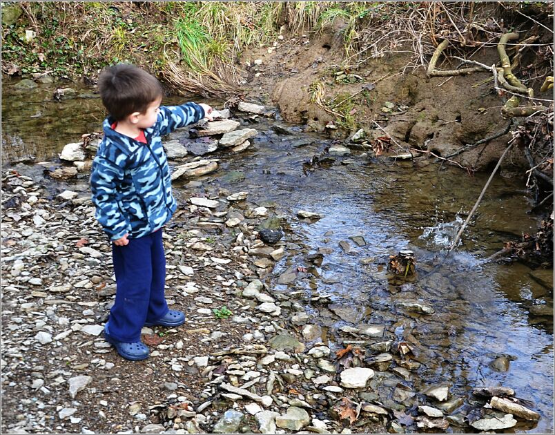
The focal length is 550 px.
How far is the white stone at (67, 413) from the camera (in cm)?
305.3
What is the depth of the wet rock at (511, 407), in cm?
336.7
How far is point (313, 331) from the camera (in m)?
4.113
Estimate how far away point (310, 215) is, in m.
5.719
